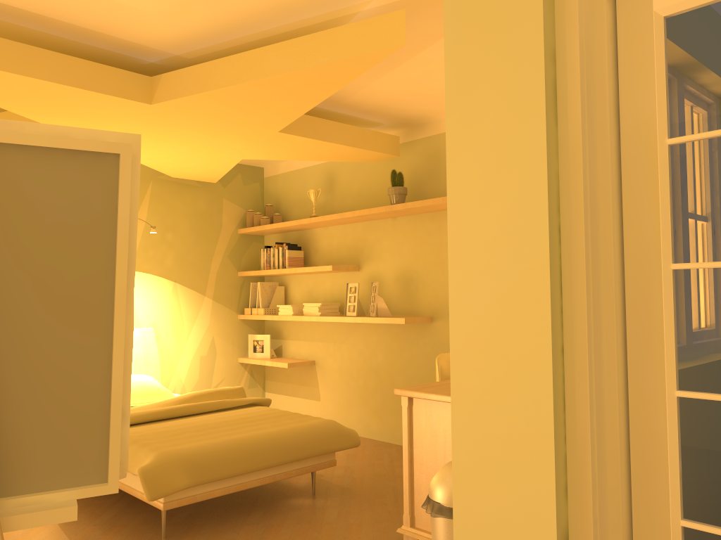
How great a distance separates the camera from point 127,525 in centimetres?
311

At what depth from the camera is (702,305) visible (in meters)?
1.58

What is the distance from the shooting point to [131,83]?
3221mm

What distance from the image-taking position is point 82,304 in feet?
3.88

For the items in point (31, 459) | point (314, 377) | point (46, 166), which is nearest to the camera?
point (46, 166)

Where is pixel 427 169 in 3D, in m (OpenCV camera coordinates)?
(0.49, -0.74, 4.59)

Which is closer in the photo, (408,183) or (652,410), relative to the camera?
(652,410)

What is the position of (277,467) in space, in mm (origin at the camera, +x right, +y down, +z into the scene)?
(-435, 1029, 3252)

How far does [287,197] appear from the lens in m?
5.80

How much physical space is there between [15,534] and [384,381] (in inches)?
104

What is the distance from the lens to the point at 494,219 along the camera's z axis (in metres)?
1.80

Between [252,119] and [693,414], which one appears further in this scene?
[252,119]

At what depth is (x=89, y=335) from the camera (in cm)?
120

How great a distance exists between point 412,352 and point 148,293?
2.27m

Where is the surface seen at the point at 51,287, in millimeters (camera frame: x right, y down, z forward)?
(-569, 32, 1151)

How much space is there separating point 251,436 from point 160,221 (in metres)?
2.75

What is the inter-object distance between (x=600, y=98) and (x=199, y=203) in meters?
4.39

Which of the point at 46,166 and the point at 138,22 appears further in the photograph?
the point at 138,22

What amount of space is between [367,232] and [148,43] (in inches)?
93.3

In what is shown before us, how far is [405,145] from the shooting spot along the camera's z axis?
475cm

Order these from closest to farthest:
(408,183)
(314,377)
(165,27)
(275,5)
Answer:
(275,5), (165,27), (408,183), (314,377)

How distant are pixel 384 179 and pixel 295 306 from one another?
1.32m

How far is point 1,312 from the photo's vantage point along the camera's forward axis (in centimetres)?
112
